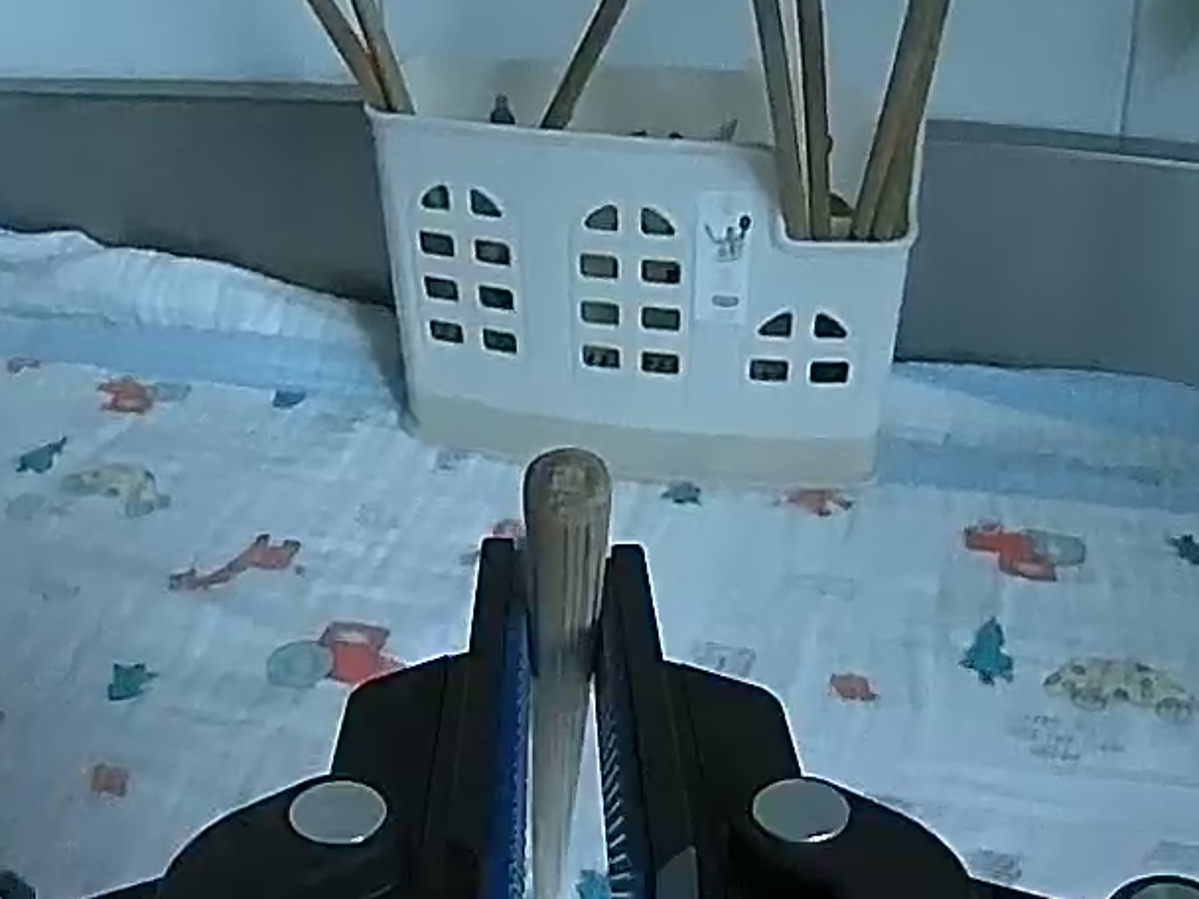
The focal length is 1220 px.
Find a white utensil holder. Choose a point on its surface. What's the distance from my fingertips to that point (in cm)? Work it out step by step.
Where the fingertips would meet: pixel (554, 608), depth ≈ 12.9 cm
White utensil holder: pixel (620, 298), depth ≈ 43.1 cm
Forward = object depth - fingertip depth = 43.1 - 12.9 = 30.2 cm
Right of the fingertips ≈ 2.6 cm
Down from the fingertips ≈ -2.8 cm
Straight-line distance = sqrt(forward^2 + right^2 + down^2) = sqrt(30.2^2 + 2.6^2 + (-2.8)^2) = 30.4 cm
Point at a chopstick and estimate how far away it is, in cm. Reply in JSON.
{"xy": [882, 209], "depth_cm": 39.3}
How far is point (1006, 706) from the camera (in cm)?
34.2
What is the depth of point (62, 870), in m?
0.29
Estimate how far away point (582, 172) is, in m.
0.41
